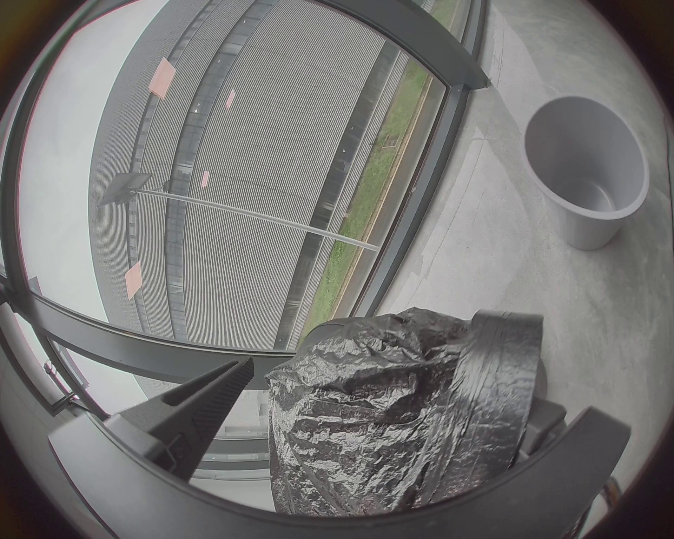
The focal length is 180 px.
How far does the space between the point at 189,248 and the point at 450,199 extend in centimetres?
91.7

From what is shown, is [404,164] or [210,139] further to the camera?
[404,164]

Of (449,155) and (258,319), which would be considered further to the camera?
(258,319)

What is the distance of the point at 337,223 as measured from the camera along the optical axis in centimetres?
65.7

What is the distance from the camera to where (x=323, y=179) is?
58.8 cm

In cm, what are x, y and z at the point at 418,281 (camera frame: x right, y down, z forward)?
(28.9, 4.2, 61.5)

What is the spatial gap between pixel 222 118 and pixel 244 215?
0.34m

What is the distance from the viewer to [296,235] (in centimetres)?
61.9

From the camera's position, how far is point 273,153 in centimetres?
50.9

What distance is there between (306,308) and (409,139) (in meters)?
0.79

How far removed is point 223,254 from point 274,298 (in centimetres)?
25.6

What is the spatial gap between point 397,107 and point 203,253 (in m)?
0.87

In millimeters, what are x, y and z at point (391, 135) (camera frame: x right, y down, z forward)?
(195, -483, 543)

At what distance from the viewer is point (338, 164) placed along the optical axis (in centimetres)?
56.6

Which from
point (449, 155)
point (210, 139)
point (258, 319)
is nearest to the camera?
point (210, 139)

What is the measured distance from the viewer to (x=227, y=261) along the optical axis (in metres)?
0.58

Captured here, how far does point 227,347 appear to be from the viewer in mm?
720

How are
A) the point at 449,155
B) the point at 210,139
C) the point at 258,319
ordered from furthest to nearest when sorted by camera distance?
the point at 258,319 → the point at 449,155 → the point at 210,139

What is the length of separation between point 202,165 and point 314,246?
0.49 m

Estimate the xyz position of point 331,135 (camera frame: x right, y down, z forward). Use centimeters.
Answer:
(-1.8, -45.3, 52.8)

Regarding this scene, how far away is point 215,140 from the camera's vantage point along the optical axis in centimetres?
44.3

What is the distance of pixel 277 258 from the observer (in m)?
0.63
